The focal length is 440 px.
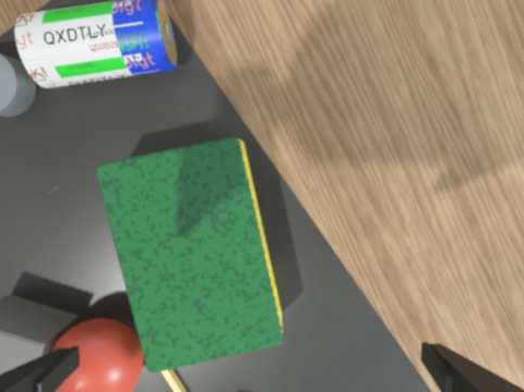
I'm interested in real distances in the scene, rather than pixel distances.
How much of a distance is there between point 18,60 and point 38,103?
2.3 centimetres

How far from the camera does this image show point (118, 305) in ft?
0.790

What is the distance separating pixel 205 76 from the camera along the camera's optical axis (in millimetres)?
228

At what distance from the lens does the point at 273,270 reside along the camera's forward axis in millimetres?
237

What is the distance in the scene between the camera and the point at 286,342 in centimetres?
24.1

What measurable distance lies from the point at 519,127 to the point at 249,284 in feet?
0.542

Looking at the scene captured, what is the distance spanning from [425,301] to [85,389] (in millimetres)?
174

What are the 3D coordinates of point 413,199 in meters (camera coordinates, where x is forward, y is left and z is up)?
(0.232, -0.082, -0.002)

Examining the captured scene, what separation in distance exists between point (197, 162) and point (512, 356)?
205mm

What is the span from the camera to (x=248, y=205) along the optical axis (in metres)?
0.197

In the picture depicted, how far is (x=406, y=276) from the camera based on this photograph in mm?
236

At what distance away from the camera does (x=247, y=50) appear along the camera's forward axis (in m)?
0.227

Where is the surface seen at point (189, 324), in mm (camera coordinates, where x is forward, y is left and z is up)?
(203, 33, -59)

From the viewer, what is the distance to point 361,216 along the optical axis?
23.4cm

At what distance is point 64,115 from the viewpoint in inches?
9.12

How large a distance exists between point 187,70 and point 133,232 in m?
0.087

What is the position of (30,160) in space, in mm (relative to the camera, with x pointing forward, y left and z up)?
(234, 118, 18)
